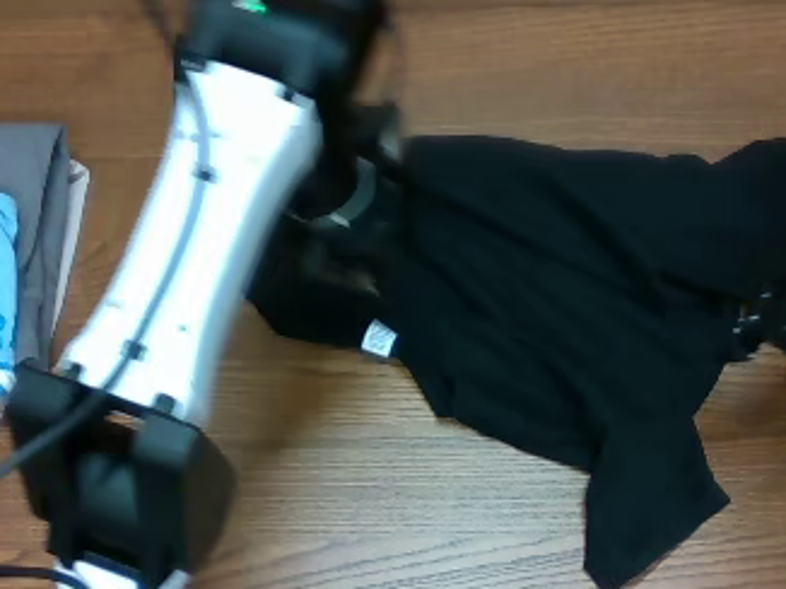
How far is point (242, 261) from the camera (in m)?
0.561
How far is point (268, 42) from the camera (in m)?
0.554
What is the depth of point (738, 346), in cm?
78.9
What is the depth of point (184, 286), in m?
0.524
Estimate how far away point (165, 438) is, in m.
0.500
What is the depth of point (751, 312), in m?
0.793
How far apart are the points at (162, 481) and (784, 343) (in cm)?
46.5
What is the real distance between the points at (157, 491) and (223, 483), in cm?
7.4
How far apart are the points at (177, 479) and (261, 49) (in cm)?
22.0
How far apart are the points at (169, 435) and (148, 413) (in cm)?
1.5
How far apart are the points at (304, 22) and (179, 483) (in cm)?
24.0
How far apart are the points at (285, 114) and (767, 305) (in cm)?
42.0
